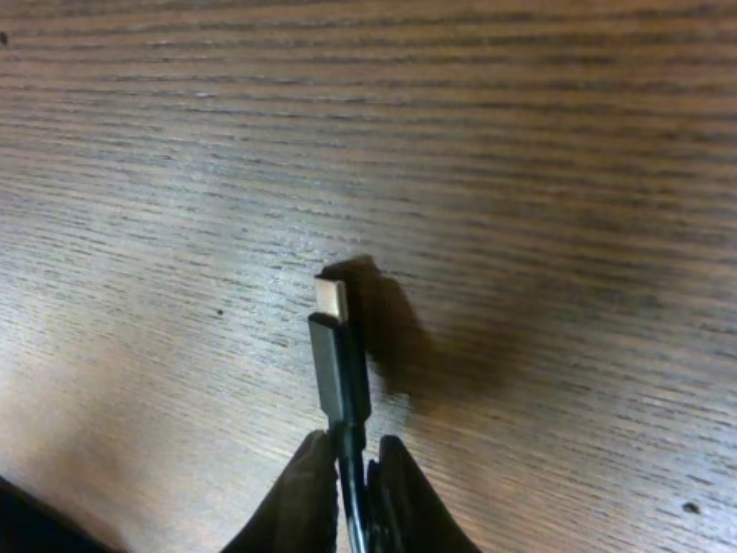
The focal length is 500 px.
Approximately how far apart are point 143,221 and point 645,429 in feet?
0.32

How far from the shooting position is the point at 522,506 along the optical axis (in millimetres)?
93

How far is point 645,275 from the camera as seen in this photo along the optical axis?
6.1 cm

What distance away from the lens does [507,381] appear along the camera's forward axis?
80mm

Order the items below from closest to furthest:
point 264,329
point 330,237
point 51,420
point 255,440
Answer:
point 330,237 < point 264,329 < point 255,440 < point 51,420

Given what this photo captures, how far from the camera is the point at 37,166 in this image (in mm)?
110

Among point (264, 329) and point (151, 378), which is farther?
point (151, 378)

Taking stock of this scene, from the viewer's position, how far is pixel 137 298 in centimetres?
11.9

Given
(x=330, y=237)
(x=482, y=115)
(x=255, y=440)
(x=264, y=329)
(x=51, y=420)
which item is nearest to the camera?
(x=482, y=115)

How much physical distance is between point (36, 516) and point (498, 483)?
311 mm

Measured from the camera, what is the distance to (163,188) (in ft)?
0.31

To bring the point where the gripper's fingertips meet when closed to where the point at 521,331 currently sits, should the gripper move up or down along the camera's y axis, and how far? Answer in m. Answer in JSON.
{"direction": "up", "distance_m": 0.027}

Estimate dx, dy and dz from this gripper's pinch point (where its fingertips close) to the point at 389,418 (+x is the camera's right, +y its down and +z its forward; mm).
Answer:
(6, -7, 2)

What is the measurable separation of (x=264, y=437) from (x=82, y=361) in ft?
0.23

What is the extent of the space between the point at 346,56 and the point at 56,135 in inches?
2.84

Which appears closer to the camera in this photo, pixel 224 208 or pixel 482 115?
pixel 482 115

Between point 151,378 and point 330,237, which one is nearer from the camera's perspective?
point 330,237

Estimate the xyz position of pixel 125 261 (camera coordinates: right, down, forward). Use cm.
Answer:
(-5.6, -0.3, 11.3)

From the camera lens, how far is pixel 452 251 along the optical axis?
0.236 feet

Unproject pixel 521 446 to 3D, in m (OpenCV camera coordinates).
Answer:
(0.026, 0.029, 0.085)

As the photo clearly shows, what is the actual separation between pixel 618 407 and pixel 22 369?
19.9 cm

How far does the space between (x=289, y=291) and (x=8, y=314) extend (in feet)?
0.41

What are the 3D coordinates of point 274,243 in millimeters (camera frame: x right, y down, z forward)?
(-17, -6, 88)

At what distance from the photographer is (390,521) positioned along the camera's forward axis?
6.5 centimetres

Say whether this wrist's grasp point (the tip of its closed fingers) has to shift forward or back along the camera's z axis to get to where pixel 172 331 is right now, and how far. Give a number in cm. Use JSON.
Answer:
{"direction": "forward", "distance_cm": 2.4}

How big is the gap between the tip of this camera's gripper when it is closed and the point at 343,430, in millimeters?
8

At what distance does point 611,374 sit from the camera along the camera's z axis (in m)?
0.07
